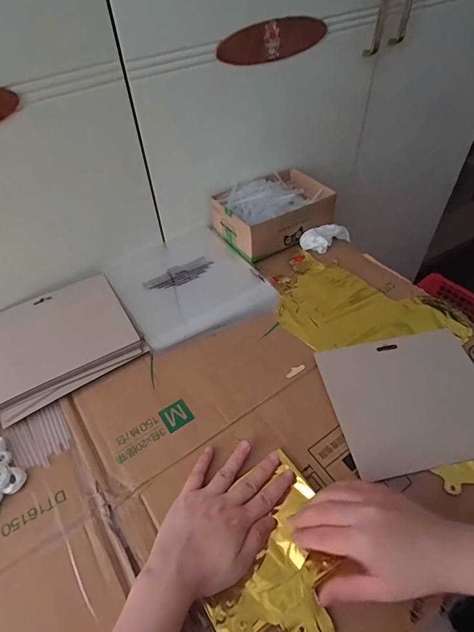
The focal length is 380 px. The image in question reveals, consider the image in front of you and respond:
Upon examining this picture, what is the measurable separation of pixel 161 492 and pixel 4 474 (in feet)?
0.560

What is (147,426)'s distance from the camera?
0.448 m

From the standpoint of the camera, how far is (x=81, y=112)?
65.8 centimetres

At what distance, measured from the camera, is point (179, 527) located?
346mm

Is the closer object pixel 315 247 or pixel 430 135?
pixel 315 247

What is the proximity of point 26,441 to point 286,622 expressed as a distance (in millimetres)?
331

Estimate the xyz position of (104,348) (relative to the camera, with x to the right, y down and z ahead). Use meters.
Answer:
(-0.242, 0.060, 0.690)

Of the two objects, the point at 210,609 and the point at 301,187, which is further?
the point at 301,187

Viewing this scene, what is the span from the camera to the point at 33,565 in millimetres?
356

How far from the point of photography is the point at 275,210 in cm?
61.1

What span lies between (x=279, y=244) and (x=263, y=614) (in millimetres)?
488

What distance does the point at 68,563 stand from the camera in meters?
0.355

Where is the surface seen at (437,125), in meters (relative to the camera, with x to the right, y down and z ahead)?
(0.523, -0.496, 0.981)

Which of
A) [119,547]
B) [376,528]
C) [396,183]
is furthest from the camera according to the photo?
[396,183]

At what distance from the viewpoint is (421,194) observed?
3.808 feet

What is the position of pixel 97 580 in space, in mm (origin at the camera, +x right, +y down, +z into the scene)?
(-129, 244, 347)

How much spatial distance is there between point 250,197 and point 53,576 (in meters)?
0.561

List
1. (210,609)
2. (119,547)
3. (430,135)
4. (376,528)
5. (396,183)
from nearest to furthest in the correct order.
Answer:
(376,528) < (210,609) < (119,547) < (430,135) < (396,183)

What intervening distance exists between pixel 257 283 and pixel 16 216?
0.433m

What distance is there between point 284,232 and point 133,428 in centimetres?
38.0

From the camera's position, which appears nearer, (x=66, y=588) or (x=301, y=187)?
(x=66, y=588)

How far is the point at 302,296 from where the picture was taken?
570 mm

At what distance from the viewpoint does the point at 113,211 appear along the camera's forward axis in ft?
2.322
